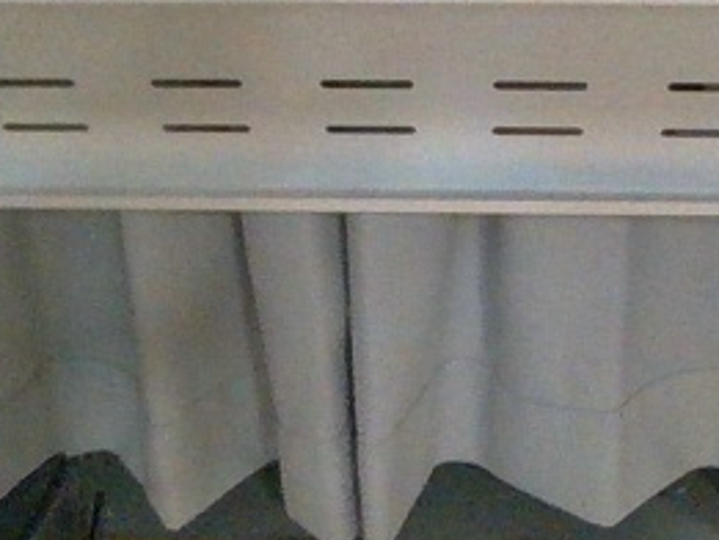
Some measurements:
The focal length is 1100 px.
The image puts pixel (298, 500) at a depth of 0.743 metres.
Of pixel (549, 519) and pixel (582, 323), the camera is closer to pixel (582, 323).
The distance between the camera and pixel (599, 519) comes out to 0.739 metres.
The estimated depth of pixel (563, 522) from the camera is 0.810 metres.
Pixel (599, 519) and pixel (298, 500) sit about 0.202 metres from each other.
